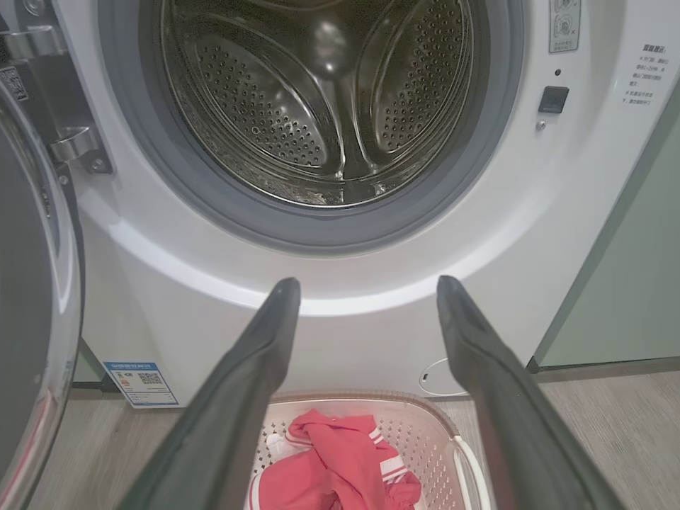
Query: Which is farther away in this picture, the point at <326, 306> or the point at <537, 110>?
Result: The point at <326, 306>
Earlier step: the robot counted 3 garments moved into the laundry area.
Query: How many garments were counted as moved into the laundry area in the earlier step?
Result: The earlier step counted 3 garments.
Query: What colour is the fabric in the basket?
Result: Red with white stripes
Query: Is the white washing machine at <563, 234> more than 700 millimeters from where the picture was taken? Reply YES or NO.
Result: NO
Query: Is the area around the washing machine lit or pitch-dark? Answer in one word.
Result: Lit
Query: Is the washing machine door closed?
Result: No, the washing machine door is open.
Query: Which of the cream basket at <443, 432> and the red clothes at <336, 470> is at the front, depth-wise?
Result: The red clothes
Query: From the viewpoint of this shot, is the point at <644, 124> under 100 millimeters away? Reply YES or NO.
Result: NO
